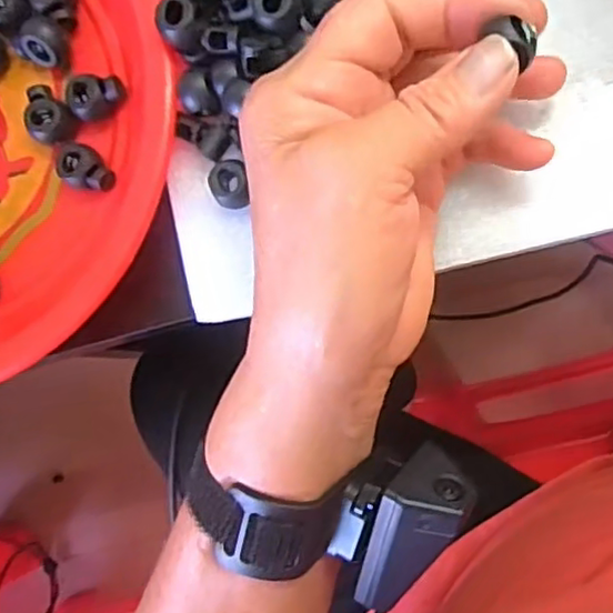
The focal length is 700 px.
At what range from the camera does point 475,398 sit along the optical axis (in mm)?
828

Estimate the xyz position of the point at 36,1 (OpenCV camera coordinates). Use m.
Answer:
(-0.101, -0.117, 0.313)

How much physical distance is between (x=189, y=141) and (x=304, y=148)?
0.320ft

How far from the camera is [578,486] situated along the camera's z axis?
1.263 feet

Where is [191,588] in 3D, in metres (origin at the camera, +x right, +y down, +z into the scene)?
(-0.041, 0.106, 0.263)

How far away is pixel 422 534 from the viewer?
24.0cm

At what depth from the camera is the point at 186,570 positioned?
0.864 ft

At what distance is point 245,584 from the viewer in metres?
0.257

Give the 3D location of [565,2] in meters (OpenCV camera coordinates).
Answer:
(0.099, -0.114, 0.263)

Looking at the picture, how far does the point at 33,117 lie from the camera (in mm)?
309

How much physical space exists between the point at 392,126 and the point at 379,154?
11 mm

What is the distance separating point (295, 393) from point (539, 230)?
11.5 cm

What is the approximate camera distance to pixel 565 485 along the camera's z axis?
399 mm

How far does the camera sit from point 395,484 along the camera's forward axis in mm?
240

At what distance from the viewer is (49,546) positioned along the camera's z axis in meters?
1.182
